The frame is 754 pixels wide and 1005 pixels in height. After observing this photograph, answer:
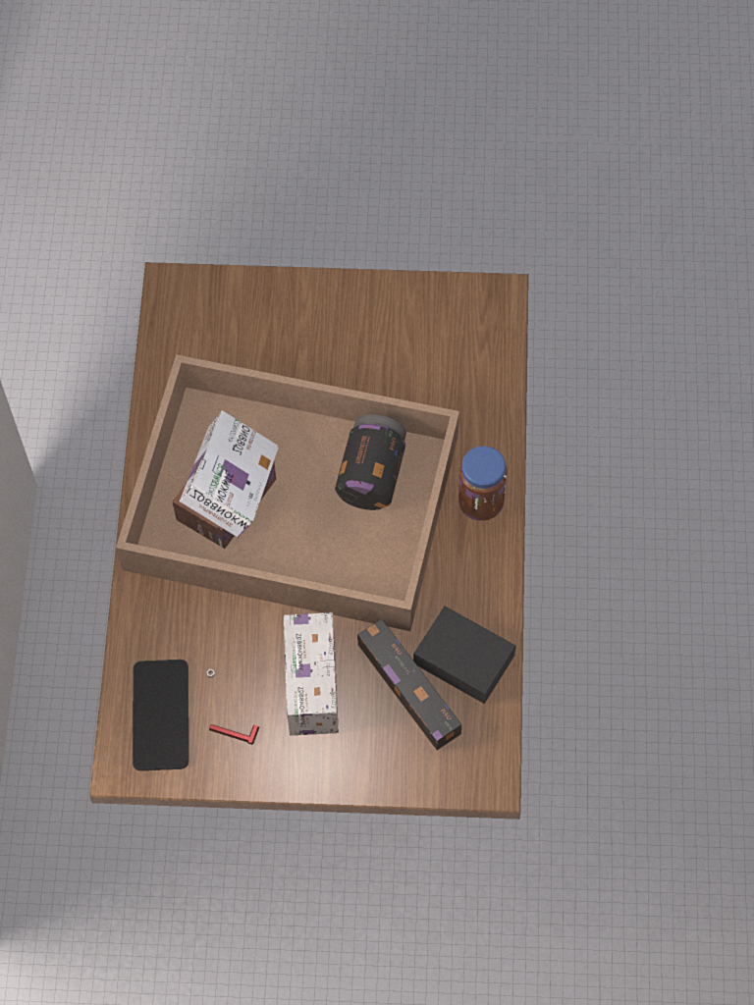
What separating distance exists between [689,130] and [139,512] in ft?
5.657

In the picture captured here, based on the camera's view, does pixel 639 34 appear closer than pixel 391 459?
No

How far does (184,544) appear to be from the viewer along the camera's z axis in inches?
115.28

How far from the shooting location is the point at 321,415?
3011mm

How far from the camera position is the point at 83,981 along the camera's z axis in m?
3.462

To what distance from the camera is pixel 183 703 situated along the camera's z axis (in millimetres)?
2824

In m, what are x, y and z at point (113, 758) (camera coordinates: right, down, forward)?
(-0.343, 0.333, 2.801)

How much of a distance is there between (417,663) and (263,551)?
267 mm

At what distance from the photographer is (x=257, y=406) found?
118.81 inches

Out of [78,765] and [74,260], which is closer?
[78,765]

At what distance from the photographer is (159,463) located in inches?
116.59

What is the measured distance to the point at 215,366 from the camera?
2964mm

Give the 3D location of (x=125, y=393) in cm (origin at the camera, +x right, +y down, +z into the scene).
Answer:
(-45.9, -20.0, 392.4)

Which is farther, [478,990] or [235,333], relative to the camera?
[478,990]

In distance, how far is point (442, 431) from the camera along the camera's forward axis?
2.972 metres

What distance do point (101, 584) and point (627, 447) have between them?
96.8 centimetres

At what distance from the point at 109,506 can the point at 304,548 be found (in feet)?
3.212
